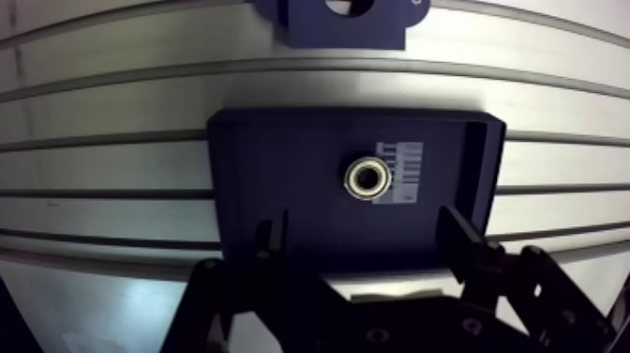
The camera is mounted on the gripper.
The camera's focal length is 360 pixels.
- Which sits in front relative to the camera, the white label near <398, 172> or the blue housing near <347, 21>?
- the blue housing
- Estimate how far from the lens the surface at <112, 73> is.
- around 24.8 cm
- How far into the scene is the dark blue tray near <271, 178>, counting from the camera?
- around 27.2 cm
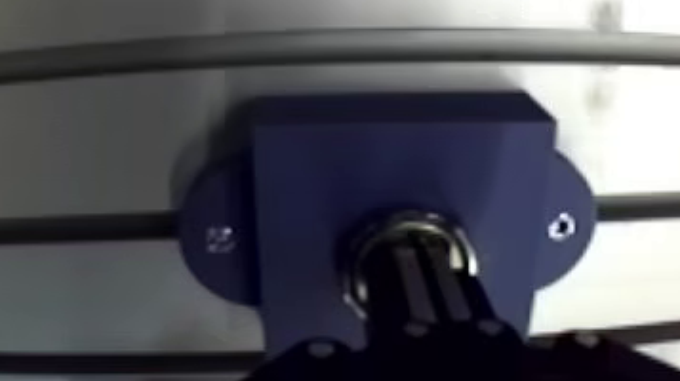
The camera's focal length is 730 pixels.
- Which sits in front relative to the camera, the surface at <399, 261> or the surface at <109, 208>?
- the surface at <399, 261>
- Estimate how far from the lens the dark blue housing near <305, 166> is.
- around 17.6 cm
- How far into the scene is the bearing near <387, 229>, counting from the camera?
- around 17.8 cm
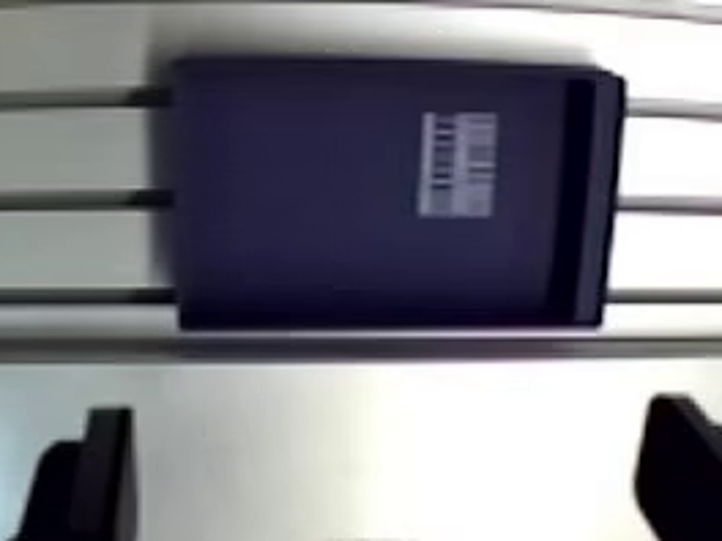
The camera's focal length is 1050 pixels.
- Estimate how far from the lens the surface at <15, 72> is.
- around 46.7 cm
- How far into the scene is the surface at <324, 66>, counting from the camera?
- around 46.9 cm
